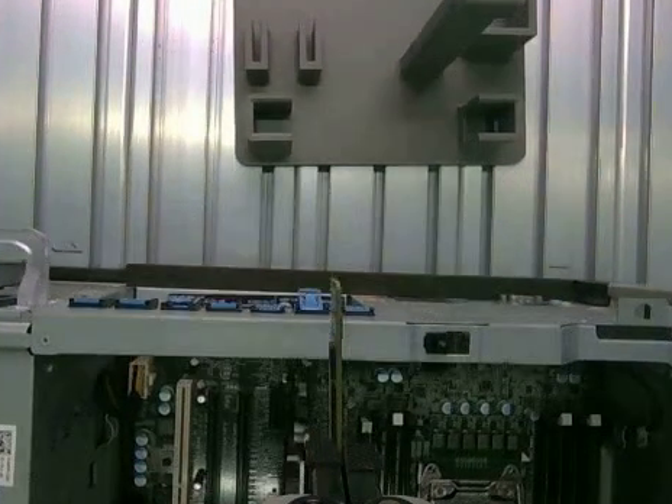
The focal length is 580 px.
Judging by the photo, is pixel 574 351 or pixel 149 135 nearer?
pixel 574 351

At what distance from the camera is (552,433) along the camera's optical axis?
0.405 metres

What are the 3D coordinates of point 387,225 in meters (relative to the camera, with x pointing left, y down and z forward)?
(-0.036, -0.019, 0.414)

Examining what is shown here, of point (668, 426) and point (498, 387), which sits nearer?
point (668, 426)

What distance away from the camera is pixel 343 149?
0.406m

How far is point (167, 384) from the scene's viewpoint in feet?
1.238

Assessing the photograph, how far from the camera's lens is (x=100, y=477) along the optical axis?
1.089 feet

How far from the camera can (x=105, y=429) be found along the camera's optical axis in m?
0.336

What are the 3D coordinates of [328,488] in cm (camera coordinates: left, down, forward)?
(0.2, 5.6, 13.5)

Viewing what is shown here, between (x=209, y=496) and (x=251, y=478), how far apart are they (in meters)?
0.030

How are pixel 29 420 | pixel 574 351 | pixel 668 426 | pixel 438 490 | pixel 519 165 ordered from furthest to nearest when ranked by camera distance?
pixel 519 165
pixel 438 490
pixel 668 426
pixel 574 351
pixel 29 420

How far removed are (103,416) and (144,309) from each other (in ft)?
0.408

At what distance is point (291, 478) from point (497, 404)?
150 mm

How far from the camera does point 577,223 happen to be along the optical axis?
429 mm

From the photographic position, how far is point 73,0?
39.0 centimetres

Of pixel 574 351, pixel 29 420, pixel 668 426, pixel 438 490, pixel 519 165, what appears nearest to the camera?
pixel 29 420

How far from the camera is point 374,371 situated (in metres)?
0.394

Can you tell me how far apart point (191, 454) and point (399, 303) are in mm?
172

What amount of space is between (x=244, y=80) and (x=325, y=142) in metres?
0.071

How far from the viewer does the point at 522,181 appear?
0.425 metres

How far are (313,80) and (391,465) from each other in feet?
0.885

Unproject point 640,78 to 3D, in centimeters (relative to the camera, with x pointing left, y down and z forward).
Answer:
(-22.6, -12.9, 43.5)
